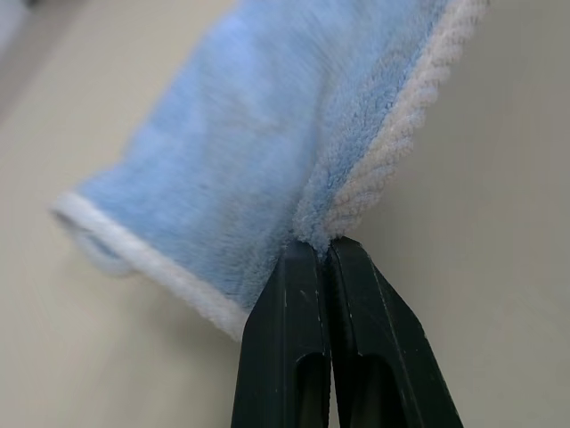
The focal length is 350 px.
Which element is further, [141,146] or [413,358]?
[141,146]

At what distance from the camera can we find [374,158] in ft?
0.275

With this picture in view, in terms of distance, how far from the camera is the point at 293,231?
87 millimetres

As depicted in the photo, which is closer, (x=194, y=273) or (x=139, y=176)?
(x=194, y=273)

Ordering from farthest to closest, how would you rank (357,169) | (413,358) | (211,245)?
(211,245)
(357,169)
(413,358)

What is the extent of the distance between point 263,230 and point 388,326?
5.2cm

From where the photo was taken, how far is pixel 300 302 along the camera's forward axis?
0.065 metres

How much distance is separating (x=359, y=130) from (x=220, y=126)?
0.076m

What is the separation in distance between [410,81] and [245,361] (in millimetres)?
74

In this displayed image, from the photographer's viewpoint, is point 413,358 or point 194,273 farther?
point 194,273

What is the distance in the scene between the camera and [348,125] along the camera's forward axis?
0.091 metres

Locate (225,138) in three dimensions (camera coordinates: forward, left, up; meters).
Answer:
(0.142, 0.024, 0.032)

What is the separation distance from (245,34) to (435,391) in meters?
0.158

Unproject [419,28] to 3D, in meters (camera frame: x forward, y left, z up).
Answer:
(0.092, -0.036, 0.050)

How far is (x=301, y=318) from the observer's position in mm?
63

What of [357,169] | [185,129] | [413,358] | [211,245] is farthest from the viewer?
[185,129]

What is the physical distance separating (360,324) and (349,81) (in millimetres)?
76

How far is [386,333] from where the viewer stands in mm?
61

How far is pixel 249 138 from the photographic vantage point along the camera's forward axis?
136 millimetres

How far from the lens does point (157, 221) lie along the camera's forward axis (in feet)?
0.410

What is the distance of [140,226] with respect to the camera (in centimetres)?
12.4

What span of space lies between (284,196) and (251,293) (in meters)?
0.032

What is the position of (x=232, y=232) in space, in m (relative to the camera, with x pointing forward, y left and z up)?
(0.112, 0.016, -0.005)
